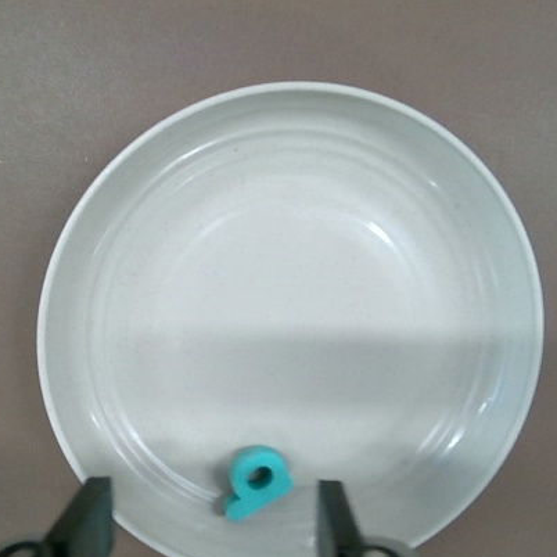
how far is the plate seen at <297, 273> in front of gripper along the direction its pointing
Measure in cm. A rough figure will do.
7 cm
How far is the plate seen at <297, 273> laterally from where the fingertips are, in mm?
right by 30 mm
